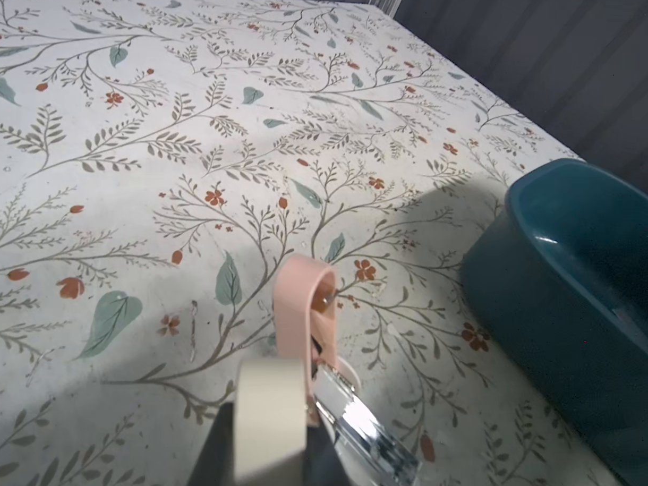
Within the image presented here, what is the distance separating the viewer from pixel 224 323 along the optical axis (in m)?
0.178

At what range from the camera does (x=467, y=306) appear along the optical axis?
0.255m

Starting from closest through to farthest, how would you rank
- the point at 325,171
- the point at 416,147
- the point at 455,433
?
1. the point at 455,433
2. the point at 325,171
3. the point at 416,147

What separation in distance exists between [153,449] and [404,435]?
0.376ft

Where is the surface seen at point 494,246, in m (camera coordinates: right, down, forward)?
(0.097, 0.001, 0.229)

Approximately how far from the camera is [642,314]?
0.307 metres

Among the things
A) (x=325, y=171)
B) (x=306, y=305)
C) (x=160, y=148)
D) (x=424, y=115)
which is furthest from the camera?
(x=424, y=115)

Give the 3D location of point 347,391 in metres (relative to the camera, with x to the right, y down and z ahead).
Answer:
(0.008, 0.060, 0.163)

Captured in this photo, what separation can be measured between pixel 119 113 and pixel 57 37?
0.104m

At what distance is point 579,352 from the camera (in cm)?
20.3

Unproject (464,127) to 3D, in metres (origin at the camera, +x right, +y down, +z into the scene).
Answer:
(0.157, -0.125, 0.435)

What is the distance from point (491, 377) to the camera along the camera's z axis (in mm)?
228

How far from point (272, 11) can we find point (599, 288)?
0.439 meters

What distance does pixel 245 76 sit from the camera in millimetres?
328

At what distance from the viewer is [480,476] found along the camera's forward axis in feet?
0.622

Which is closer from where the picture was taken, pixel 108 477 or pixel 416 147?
pixel 108 477

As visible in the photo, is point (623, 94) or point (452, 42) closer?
point (623, 94)

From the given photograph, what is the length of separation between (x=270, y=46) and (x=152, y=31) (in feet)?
0.421

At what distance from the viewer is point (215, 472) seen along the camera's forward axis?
7.0cm

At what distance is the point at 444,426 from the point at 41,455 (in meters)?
0.179

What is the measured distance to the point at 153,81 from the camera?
270 mm

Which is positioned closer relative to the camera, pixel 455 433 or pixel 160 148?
pixel 455 433

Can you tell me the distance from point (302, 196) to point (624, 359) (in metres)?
0.182
